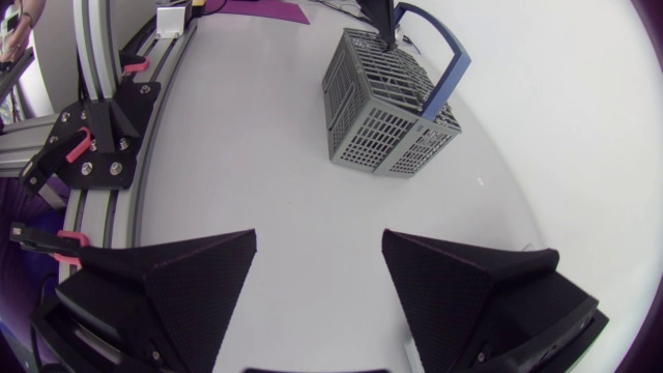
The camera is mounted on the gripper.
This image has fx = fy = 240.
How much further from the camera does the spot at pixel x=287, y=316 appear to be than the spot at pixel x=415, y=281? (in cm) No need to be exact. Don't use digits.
Twelve centimetres

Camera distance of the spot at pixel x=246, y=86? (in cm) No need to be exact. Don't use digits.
Thirty-five centimetres

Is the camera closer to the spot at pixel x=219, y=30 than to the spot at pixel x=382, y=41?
Nope

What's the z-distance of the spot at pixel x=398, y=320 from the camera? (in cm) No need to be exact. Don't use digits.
Twenty-two centimetres

